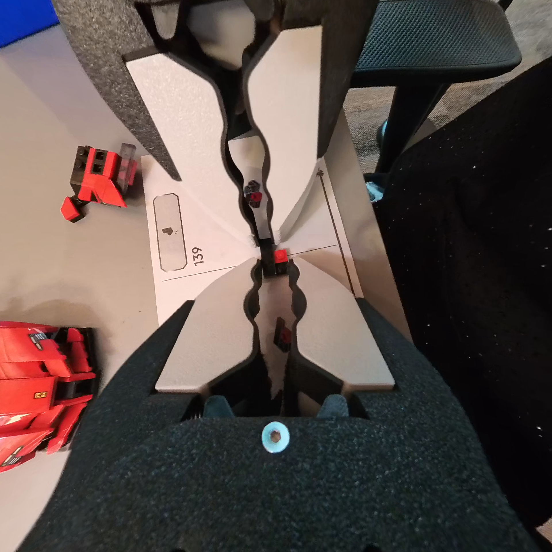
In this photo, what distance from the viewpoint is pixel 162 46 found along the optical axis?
0.248ft

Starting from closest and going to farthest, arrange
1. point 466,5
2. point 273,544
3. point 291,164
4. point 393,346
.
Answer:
point 273,544 < point 393,346 < point 291,164 < point 466,5

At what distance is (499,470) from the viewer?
13.8 centimetres

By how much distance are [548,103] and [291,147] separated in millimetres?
197

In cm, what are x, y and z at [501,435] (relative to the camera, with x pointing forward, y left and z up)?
(13.5, -13.2, -9.3)

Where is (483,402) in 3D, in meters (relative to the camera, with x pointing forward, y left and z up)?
(0.139, -0.125, -0.076)

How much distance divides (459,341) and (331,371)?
0.130m

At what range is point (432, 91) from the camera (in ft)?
0.907

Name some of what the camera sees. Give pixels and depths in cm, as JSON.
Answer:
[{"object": "blue bin", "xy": [21, 17], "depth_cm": 18.0}, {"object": "black chair", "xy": [433, 36], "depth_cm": 23.2}, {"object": "grey table", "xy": [74, 268], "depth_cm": 14.9}, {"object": "large red lego car", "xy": [32, 379], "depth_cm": 11.3}, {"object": "open instruction booklet", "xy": [209, 239], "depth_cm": 15.3}]

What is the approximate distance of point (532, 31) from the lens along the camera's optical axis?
1.135 m

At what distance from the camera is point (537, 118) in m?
0.158

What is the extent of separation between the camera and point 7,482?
123 millimetres

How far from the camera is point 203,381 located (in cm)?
6.5

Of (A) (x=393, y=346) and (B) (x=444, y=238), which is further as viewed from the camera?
(B) (x=444, y=238)

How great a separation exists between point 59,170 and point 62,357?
0.133m

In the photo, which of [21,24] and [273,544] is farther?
[21,24]

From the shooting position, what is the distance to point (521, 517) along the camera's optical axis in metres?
0.148

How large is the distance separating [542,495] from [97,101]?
39.7cm
